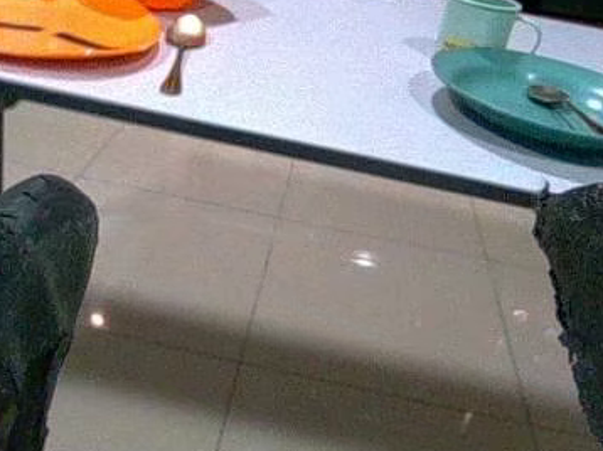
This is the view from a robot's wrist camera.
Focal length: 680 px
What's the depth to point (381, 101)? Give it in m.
Maybe 0.574 m.
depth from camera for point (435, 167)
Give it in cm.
Close to 48.2 cm.
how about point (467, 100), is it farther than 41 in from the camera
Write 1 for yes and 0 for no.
0
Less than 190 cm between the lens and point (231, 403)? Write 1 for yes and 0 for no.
1
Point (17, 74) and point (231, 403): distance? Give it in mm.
The distance is about 725 mm.
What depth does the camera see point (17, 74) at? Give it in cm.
49.8 cm from the camera.
